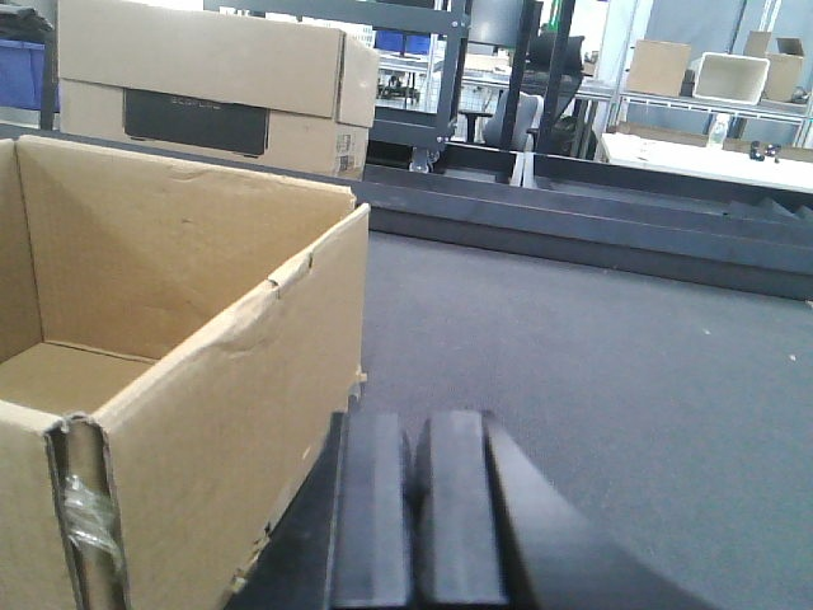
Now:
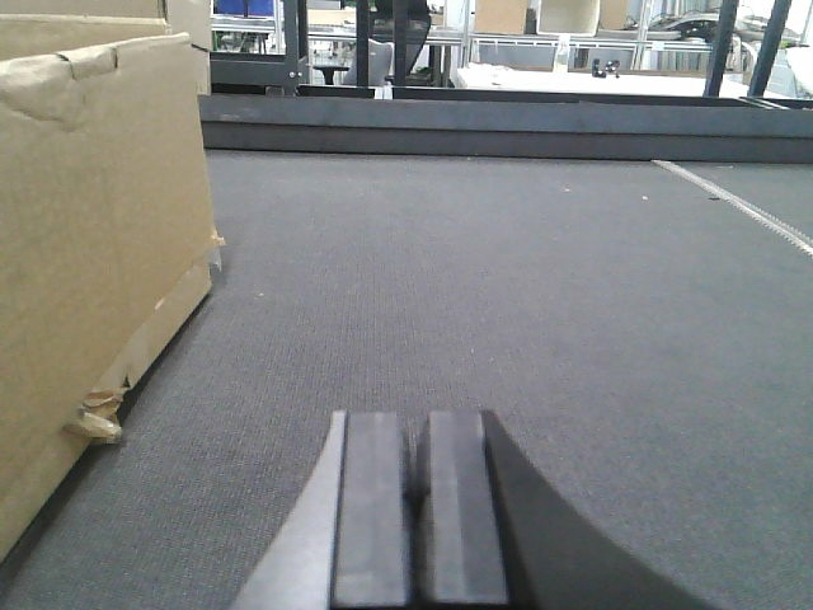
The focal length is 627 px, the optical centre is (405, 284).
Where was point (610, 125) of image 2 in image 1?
[764, 259]
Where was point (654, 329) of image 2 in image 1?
[785, 554]
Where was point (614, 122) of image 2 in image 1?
[769, 257]
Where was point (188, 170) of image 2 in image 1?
[348, 324]
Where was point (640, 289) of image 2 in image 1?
[776, 492]
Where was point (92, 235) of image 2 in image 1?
[268, 424]
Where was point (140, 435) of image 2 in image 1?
hidden
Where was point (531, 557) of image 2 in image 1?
on the gripper
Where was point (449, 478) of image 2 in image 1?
moved
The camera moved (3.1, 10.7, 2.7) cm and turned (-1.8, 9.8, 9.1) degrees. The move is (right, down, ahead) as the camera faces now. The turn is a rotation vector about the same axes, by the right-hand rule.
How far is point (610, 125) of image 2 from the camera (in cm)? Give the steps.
Same point in image 1: (764, 259)
Lens distortion: small
With the camera's turn undone = (764, 259) rotated by (1.8, -9.8, -9.1) degrees = (625, 198)
Disparity in y = 198 - 125 = 73 px
Pixels from centre = 198 - 284 = -86 px
Depth = (focal length * move down - pixels from centre * move ahead) / disparity = (627 * 10.7 - (-86) * 2.7) / 73 = (6708.9 - (-232.2)) / 73 = 6941.1 / 73 = 95.1 cm
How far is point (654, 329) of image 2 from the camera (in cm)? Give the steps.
Same point in image 1: (785, 554)
Lens distortion: small
With the camera's turn undone = (785, 554) rotated by (1.8, -9.8, -9.1) degrees = (680, 460)
Disparity in y = 460 - 329 = 131 px
Pixels from centre = 460 - 284 = 176 px
Depth = (focal length * move down - pixels from centre * move ahead) / disparity = (627 * 10.7 - 176 * 2.7) / 131 = (6708.9 - 475.2) / 131 = 6233.7 / 131 = 47.6 cm
